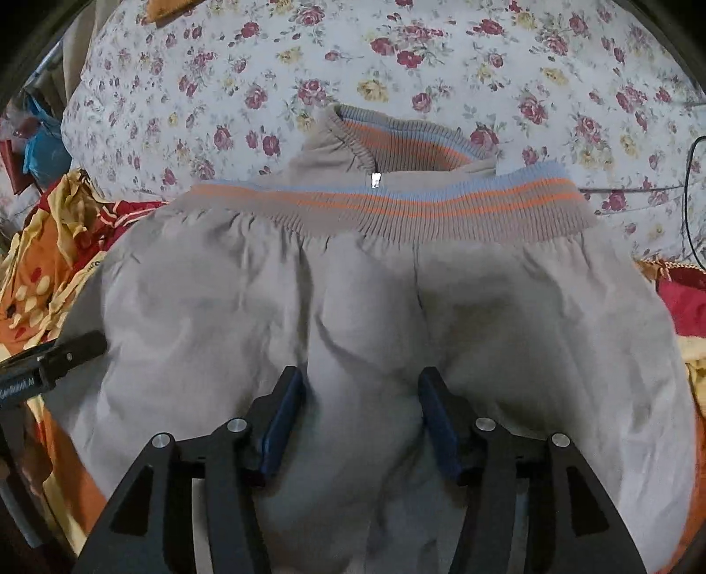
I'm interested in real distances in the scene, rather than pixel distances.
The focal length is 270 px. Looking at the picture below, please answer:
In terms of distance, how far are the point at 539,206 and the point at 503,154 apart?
8.1cm

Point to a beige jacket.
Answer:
(362, 309)

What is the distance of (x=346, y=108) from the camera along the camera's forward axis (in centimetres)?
18.8

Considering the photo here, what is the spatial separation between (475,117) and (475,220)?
110mm

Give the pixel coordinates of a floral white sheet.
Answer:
(309, 66)

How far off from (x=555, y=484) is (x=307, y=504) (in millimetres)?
79

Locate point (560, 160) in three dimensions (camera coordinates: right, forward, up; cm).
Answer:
(17.7, 16.2, 12.2)

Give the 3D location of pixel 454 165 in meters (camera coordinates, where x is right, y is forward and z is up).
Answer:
(0.072, 0.174, 0.101)

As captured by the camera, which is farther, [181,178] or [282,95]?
[181,178]

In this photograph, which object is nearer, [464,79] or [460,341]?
[460,341]

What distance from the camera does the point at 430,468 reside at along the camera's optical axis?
3.25 inches

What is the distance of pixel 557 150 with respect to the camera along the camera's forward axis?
159 millimetres

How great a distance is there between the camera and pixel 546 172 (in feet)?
0.420

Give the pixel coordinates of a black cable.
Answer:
(685,198)

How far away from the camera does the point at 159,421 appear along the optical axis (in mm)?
92

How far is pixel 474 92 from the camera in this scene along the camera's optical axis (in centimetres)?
16.1

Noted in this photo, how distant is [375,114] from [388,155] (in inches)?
1.55

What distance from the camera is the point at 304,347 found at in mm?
115

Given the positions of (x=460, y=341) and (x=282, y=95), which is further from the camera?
(x=282, y=95)

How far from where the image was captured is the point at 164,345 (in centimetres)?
11.2
